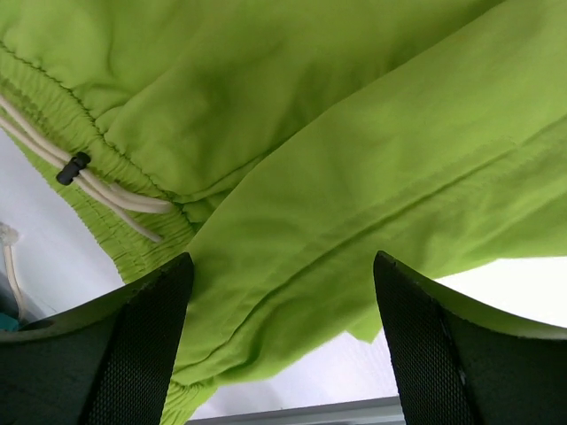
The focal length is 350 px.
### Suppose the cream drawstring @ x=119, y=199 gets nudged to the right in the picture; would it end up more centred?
yes

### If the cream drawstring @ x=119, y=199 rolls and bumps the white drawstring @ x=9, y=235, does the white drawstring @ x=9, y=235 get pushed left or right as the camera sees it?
left

